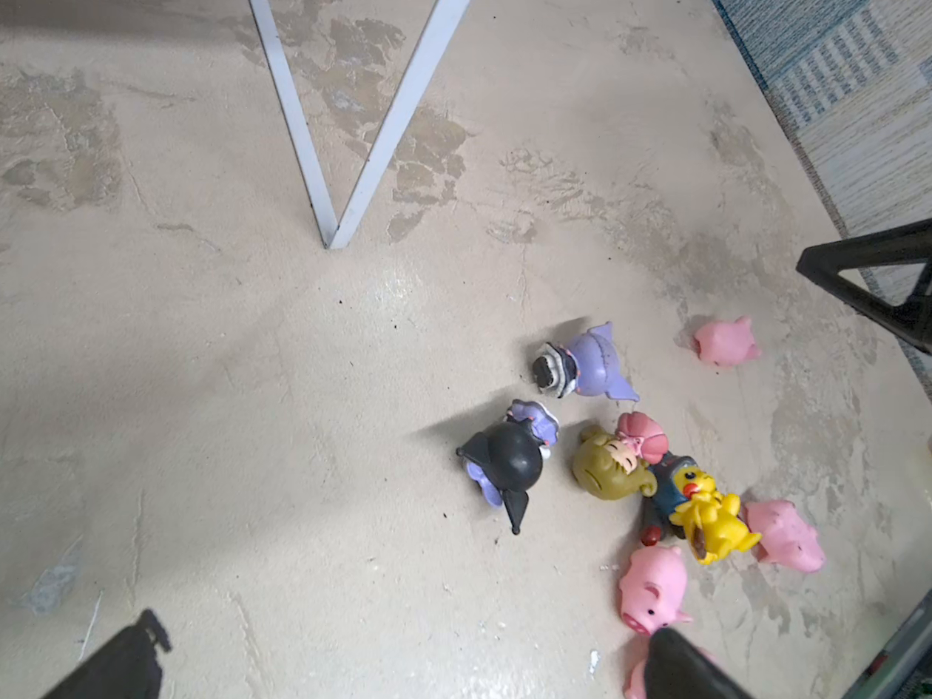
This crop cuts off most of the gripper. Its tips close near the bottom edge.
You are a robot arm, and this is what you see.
The pink pig at (788, 544) lies ahead of the gripper tips, along the gripper axis, by 0.181 metres.
Aligning the TCP with the pink pig at (788, 544) requires a shift to the right.
